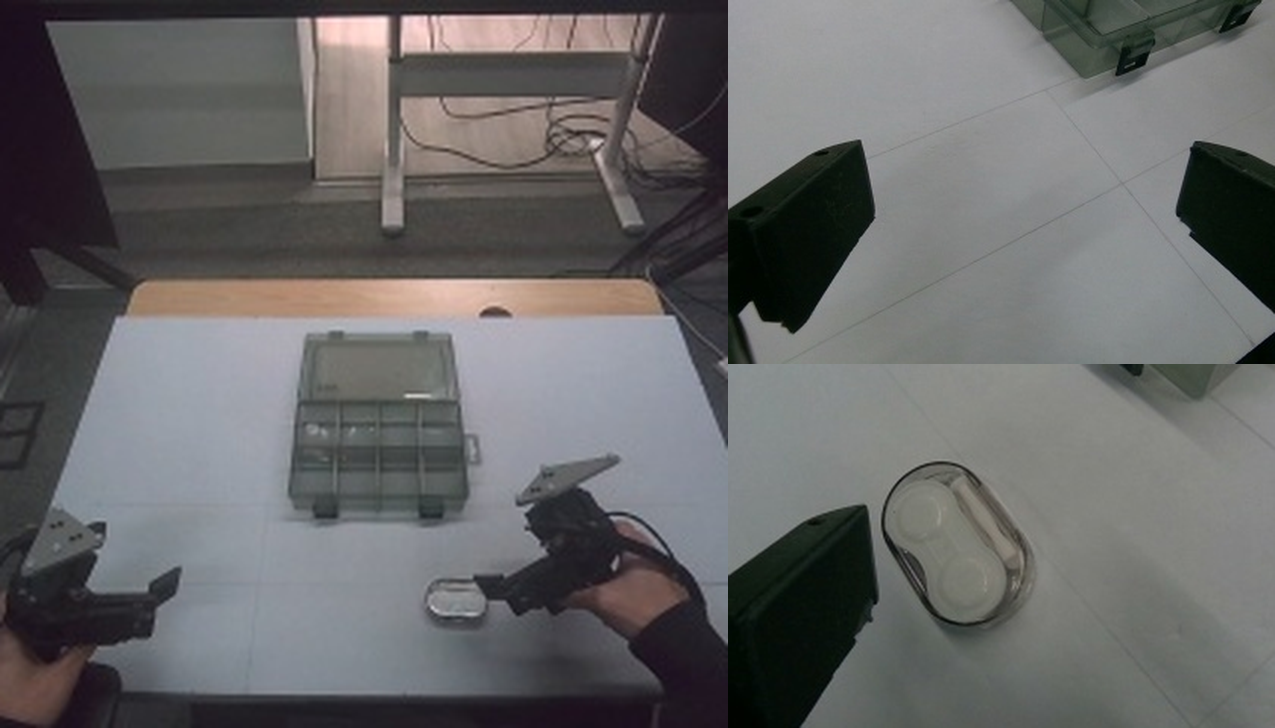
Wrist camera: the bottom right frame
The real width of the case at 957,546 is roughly 4.0 cm.
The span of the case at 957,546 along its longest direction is 6.4 cm.
